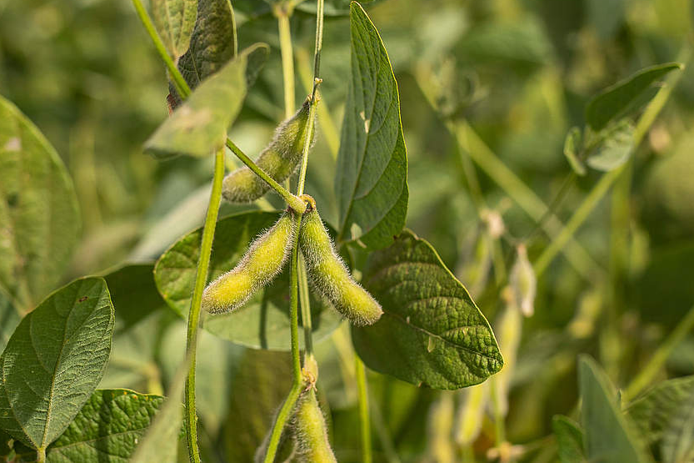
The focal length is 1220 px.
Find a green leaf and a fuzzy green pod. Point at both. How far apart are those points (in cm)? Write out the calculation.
Green leaf: pixel (370, 143), depth ≈ 43.7 cm
Fuzzy green pod: pixel (334, 274), depth ≈ 40.1 cm
Difference in the image plane ≈ 4.4 cm
Depth difference = 43.7 - 40.1 = 3.6 cm
Distance = √(difference in the image plane² + depth difference²) = √(4.4² + 3.6²) = 5.7 cm
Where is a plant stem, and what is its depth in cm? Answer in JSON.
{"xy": [179, 77], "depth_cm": 40.0}
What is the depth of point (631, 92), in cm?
50.5
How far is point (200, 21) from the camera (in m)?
0.426
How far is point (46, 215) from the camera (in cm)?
56.1
